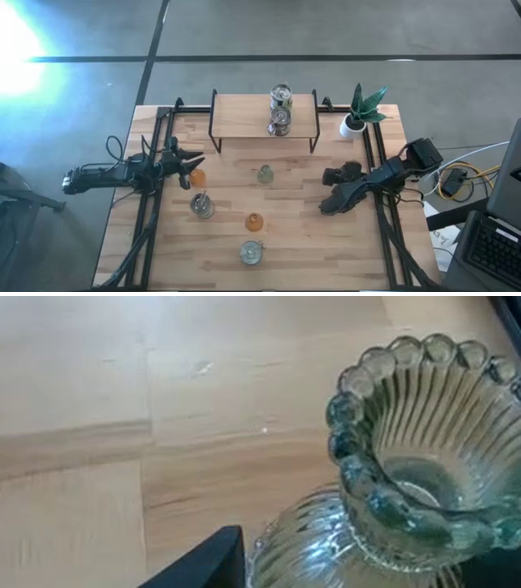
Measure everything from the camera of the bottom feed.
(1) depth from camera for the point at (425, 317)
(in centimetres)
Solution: 21.9 centimetres.
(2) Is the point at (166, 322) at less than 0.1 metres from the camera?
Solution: No.
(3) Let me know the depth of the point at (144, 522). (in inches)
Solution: 6.7 inches.
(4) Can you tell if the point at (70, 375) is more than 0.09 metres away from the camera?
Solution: Yes.
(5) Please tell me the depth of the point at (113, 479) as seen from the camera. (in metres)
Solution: 0.179 metres.
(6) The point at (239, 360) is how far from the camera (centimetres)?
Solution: 20.6 centimetres.
